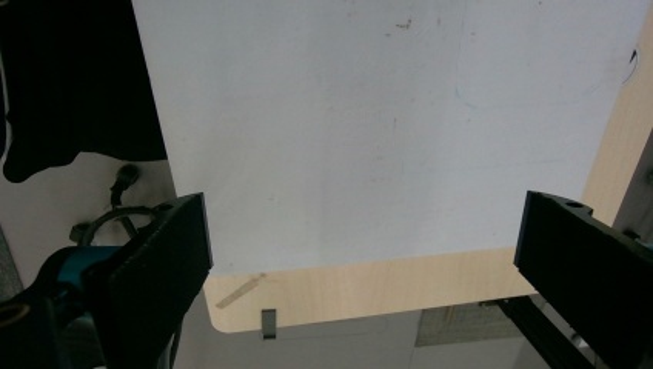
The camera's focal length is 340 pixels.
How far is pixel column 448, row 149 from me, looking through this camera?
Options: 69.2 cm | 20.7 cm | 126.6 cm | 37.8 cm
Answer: 37.8 cm
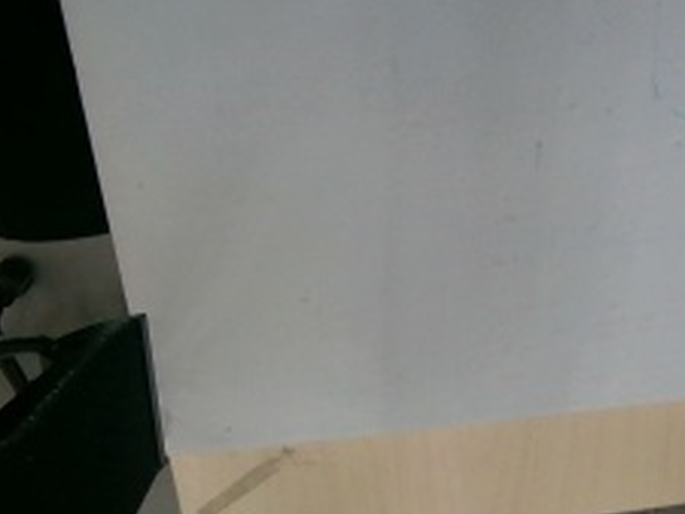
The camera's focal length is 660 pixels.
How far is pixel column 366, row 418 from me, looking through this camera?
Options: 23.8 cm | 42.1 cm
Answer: 42.1 cm
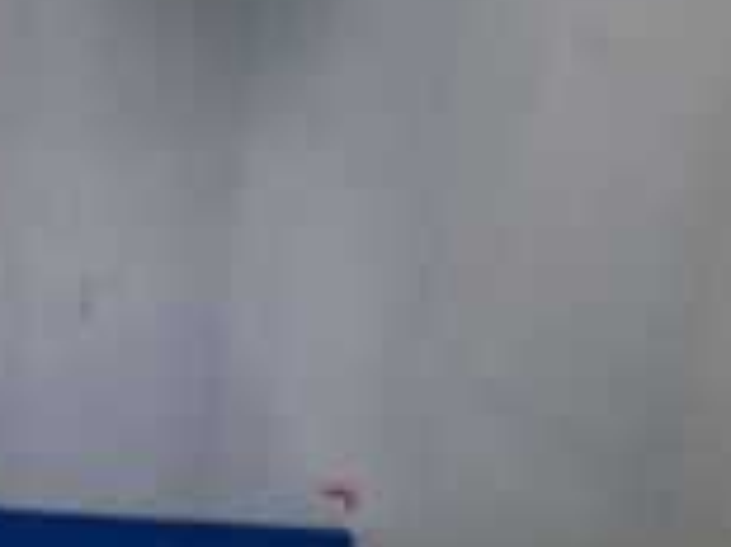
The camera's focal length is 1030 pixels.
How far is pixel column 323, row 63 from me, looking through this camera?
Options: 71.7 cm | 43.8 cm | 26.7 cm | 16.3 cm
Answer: 26.7 cm
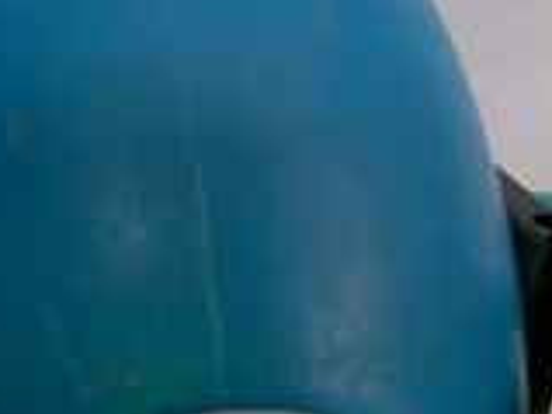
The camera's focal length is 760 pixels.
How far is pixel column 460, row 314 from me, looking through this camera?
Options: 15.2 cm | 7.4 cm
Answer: 7.4 cm
